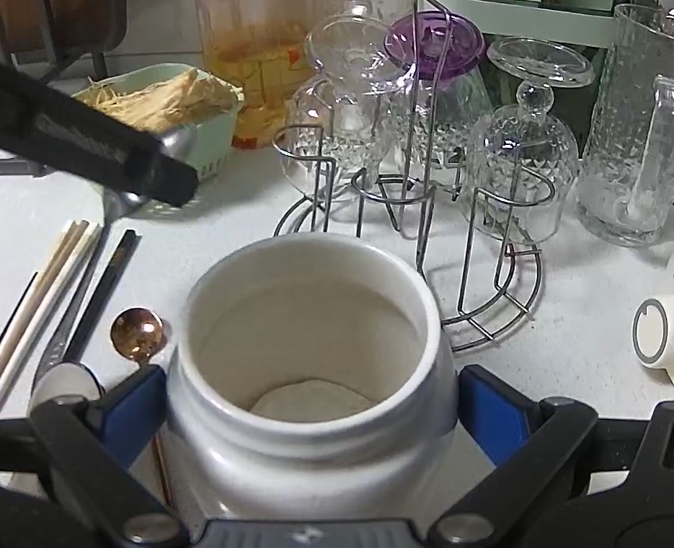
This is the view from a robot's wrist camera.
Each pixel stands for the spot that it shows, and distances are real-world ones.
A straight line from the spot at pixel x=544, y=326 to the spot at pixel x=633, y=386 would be 64 millimeters long.
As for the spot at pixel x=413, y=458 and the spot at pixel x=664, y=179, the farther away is the spot at pixel x=664, y=179.
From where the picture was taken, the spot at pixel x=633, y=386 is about 258 millimeters away.
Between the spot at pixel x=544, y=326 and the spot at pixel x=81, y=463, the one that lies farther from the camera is the spot at pixel x=544, y=326.
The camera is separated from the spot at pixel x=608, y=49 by 301 millimeters.
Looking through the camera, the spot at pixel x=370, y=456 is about 102 millimeters away.
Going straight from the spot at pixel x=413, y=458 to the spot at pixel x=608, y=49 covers 317 millimeters.
